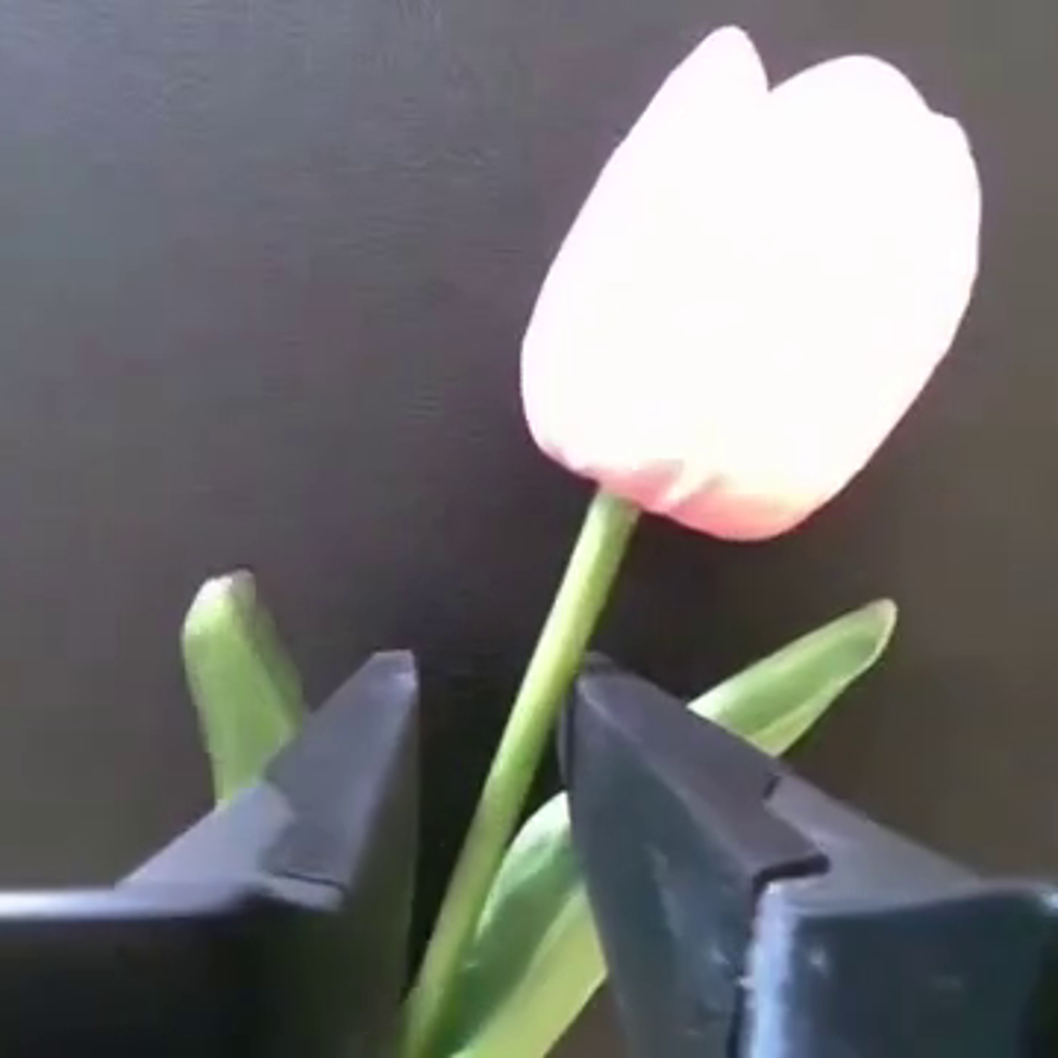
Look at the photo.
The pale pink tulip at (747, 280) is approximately 1.5 inches in width.
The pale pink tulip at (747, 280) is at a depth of 3.6 inches.
